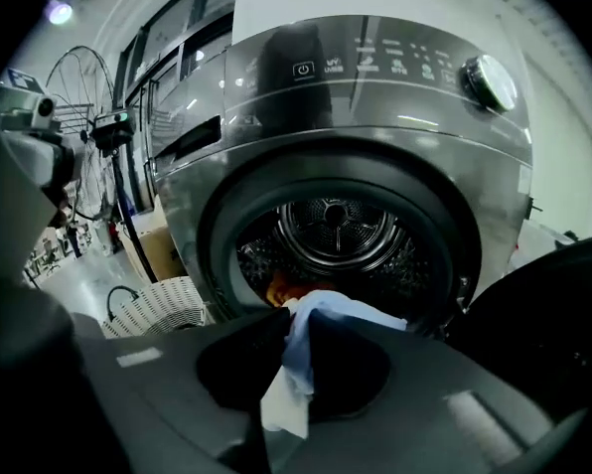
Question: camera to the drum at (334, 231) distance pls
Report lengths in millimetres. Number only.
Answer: 663

